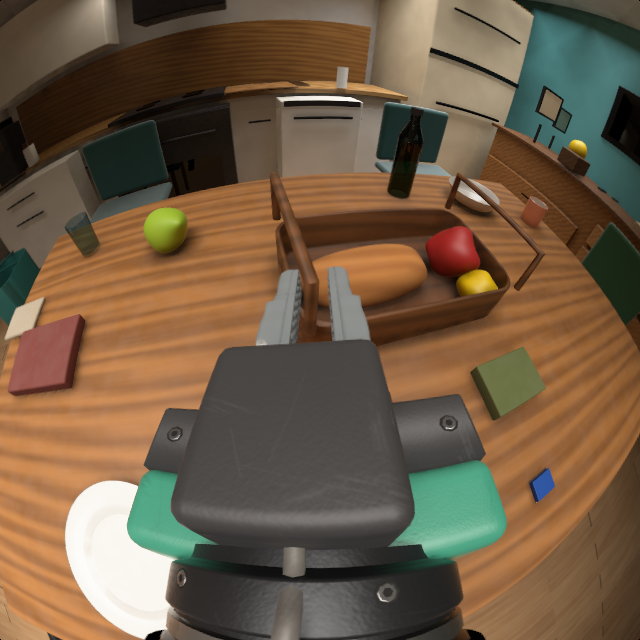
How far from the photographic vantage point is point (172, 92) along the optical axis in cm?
157.5

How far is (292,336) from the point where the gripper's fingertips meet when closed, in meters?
0.07

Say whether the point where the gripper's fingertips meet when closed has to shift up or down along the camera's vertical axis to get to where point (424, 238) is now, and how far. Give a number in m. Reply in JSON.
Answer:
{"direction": "up", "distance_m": 0.175}

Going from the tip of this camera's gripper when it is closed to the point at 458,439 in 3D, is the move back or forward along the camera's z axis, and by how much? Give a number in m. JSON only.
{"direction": "back", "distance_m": 0.115}

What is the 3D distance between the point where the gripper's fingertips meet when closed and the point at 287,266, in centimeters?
25.4

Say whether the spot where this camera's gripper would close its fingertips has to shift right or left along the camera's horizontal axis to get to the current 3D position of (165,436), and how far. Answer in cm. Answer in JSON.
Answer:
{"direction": "left", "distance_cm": 3.6}

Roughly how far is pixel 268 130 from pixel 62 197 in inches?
65.08

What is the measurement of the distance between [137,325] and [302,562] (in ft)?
1.76

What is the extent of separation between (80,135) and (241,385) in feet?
9.04

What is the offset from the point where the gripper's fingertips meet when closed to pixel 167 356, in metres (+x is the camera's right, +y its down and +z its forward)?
(-0.253, 0.086, 0.239)

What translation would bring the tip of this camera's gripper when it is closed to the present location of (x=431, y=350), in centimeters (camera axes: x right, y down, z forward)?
(19.5, 7.7, 27.3)

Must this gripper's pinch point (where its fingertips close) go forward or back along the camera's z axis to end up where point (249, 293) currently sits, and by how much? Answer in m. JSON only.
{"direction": "forward", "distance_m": 0.325}

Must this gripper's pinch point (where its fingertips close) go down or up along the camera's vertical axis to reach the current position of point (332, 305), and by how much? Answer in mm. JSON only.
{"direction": "down", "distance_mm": 18}

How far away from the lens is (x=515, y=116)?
2035mm

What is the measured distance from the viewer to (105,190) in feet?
4.03

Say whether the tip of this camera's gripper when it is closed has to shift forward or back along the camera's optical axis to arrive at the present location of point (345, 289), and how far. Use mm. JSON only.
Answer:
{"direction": "back", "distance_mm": 31}

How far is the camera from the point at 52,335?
37.4 cm

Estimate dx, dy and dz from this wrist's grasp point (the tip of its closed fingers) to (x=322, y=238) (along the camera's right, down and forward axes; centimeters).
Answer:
(0.9, -14.4, 38.0)

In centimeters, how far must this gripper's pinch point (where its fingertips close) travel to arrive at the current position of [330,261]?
28.7

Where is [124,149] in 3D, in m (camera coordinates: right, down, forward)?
(-1.153, -1.006, 1.089)
